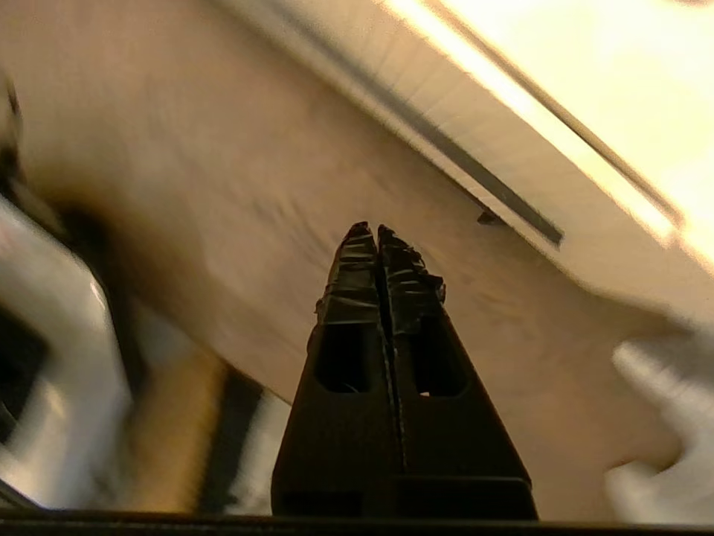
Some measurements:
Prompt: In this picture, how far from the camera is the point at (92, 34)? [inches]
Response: 29.6 in.

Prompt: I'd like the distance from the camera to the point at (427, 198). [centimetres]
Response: 81.3 cm.

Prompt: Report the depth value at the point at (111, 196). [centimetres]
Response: 76.3 cm.

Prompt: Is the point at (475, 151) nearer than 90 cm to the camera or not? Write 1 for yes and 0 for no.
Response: 1

